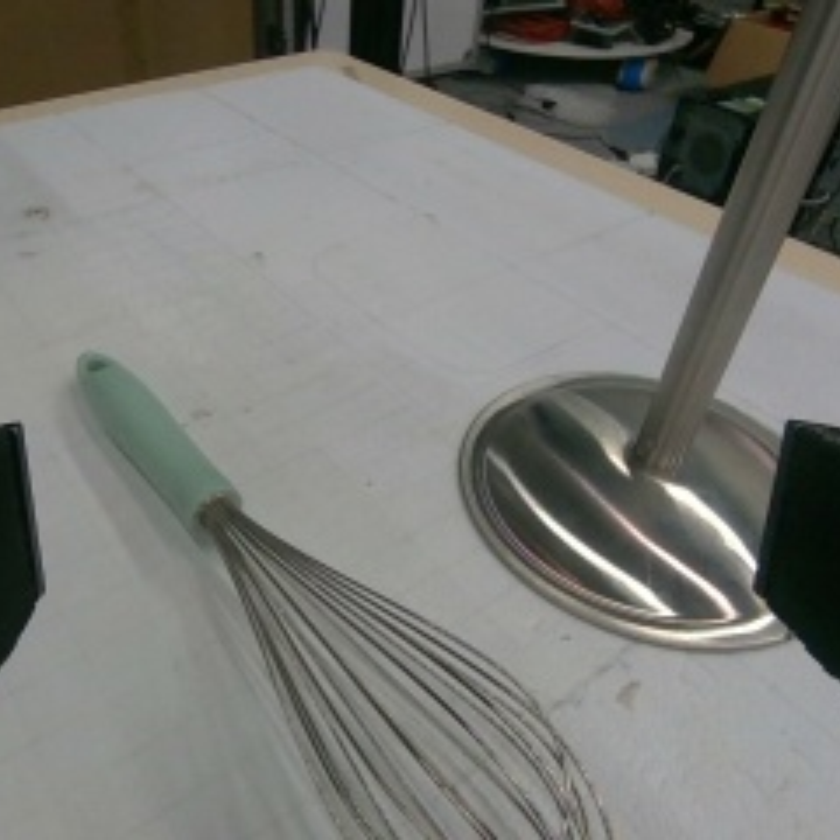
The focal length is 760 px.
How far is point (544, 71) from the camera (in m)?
2.812
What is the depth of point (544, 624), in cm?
25.4
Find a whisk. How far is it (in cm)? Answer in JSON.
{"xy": [435, 754], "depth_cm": 22.0}
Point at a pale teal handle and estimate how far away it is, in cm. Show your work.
Position in the image: (138, 421)
Opposite edges: (126, 456), (171, 418)
Apparent span = √((171 - 126)² + (456 - 418)²) = 59 px
Real span ≈ 2.3 cm
Depth = focal length × real span / apparent span = 760 × 2.3 / 59 = 29.6 cm
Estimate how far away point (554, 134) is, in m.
2.363
